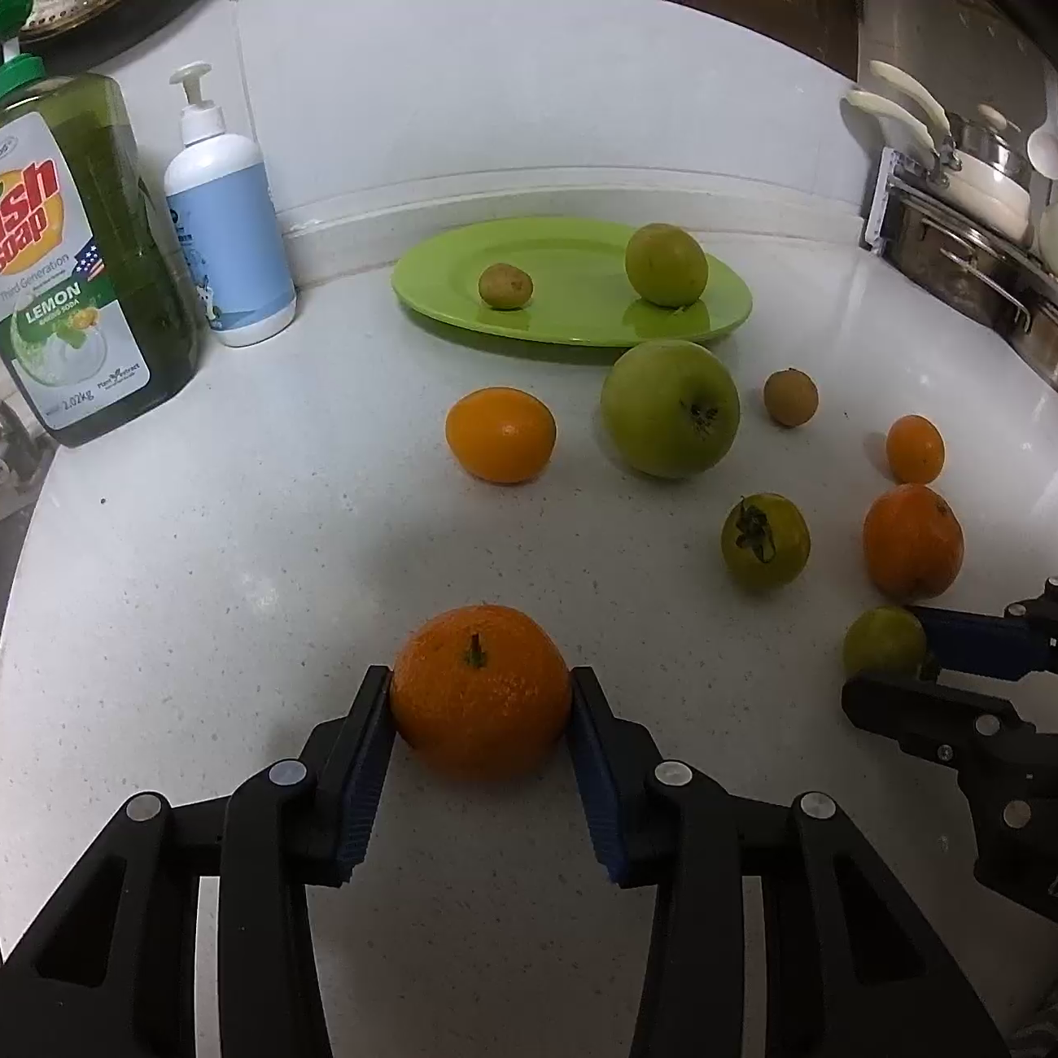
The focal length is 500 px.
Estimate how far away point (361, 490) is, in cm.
18.0
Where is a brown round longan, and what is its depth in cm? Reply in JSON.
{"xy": [791, 397], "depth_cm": 17.9}
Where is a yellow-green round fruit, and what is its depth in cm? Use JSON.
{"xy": [666, 265], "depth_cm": 22.7}
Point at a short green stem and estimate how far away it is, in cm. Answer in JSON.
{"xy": [476, 655], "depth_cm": 9.7}
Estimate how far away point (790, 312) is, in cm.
27.4
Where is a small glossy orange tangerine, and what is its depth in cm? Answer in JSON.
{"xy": [502, 434], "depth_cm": 15.9}
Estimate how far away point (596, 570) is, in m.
0.152
